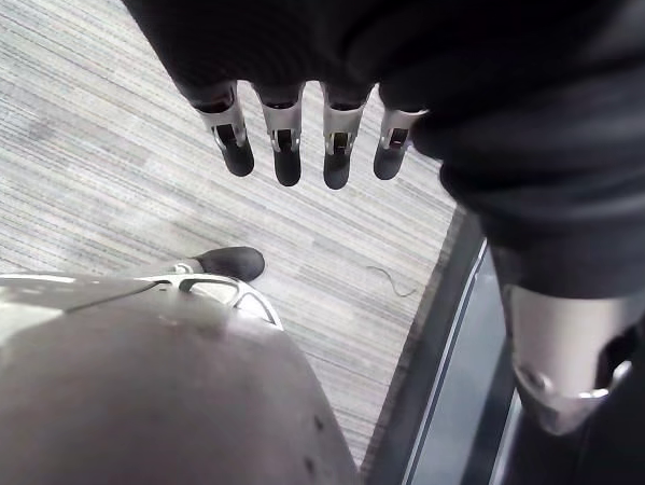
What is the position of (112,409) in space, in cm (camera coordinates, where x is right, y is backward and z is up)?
(-4.3, -6.6, -3.4)

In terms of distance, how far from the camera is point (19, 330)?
80 millimetres

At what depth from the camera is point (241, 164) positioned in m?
0.17

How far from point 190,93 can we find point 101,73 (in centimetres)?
53.8

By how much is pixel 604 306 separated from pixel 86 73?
655 mm

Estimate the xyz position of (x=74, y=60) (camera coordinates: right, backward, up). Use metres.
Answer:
(-0.366, -0.501, 0.268)

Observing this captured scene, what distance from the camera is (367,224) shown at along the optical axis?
0.61m

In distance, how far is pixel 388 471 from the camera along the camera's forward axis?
0.55 m

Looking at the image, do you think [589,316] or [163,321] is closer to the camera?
[589,316]

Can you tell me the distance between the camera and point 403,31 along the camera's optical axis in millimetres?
57

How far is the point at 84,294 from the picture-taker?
11.0 centimetres

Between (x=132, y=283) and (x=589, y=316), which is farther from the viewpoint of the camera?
(x=132, y=283)

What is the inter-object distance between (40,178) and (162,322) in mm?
531

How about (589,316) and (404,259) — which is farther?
(404,259)

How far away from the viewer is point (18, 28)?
1.586ft

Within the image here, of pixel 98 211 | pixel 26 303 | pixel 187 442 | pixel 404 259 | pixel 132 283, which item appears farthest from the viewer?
pixel 404 259

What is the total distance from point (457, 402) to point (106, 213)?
0.62 m

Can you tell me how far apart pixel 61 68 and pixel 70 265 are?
29.0 centimetres

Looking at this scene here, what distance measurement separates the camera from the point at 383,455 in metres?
0.58

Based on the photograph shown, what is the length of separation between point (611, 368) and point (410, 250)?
1.865 ft

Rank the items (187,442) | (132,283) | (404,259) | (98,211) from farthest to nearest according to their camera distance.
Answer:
(404,259) > (98,211) > (132,283) > (187,442)

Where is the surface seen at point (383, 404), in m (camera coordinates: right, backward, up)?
(0.117, -0.609, -0.308)

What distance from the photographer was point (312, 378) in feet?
0.48
